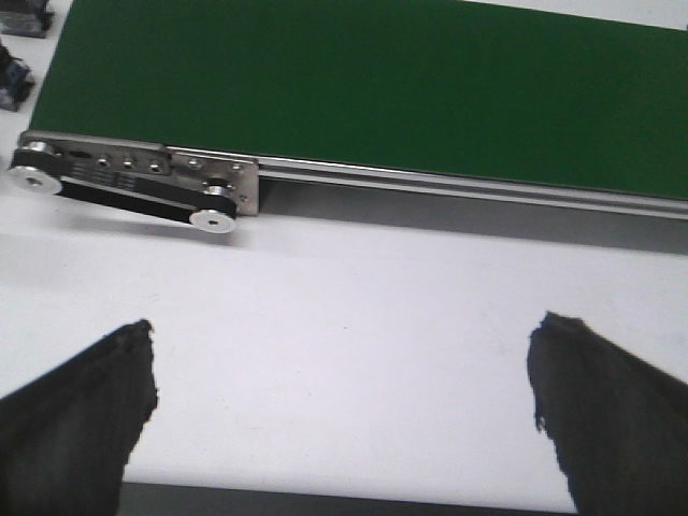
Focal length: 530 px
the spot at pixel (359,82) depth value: 34 cm
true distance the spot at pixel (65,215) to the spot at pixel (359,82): 21 cm
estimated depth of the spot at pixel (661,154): 34 cm
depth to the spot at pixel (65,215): 35 cm
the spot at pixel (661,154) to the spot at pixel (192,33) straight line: 31 cm
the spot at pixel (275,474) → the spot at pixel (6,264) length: 21 cm
